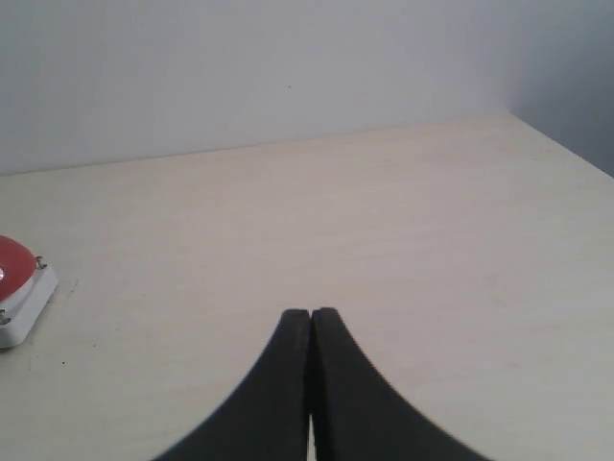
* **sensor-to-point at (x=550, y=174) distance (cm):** 55.3
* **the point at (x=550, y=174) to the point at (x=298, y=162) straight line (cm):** 30.2
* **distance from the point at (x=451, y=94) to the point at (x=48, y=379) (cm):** 59.2
